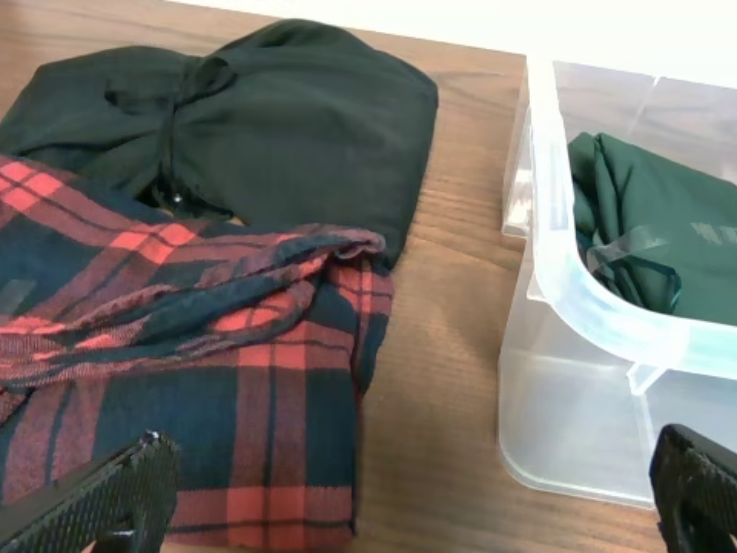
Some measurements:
Operator: Estimate the real-world distance between the spot at (356, 483) and the spot at (8, 245).
Robot: 201 millimetres
Operator: What depth would a depth sensor at the camera report for the spot at (23, 148)?
Robot: 308 millimetres
Operator: Which object, the spot at (194, 483) or the spot at (356, 483), has more distance to the camera?
Robot: The spot at (356, 483)
